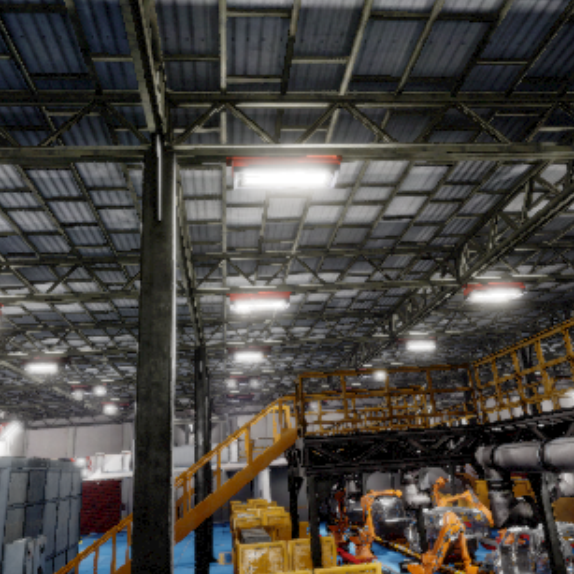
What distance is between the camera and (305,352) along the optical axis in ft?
103

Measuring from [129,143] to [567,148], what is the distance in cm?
751

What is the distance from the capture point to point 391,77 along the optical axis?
9056 millimetres

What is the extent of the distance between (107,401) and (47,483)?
572 inches

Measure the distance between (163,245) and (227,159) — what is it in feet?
5.58

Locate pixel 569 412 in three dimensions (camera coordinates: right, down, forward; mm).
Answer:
(4720, 2012, 10223)

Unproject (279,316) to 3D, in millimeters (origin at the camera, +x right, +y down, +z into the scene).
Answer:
(-277, 1012, 23986)

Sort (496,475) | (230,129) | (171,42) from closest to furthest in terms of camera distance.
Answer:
(171,42) < (230,129) < (496,475)

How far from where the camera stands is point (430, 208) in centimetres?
1442

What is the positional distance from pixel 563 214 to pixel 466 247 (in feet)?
8.65

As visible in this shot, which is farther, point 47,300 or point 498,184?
point 47,300

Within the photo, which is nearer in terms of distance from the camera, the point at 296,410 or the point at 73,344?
the point at 296,410

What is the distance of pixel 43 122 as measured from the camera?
976 centimetres

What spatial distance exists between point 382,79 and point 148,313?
499cm

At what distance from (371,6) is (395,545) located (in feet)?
80.8

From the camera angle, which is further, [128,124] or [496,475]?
[496,475]

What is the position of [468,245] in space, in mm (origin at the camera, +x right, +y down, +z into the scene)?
(5016, -1232, 16390)

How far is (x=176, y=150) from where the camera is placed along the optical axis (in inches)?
349

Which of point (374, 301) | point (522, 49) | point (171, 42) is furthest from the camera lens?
point (374, 301)

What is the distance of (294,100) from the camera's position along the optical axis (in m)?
9.26

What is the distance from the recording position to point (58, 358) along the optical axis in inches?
897

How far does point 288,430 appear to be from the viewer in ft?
48.8

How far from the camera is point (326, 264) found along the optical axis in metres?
18.1
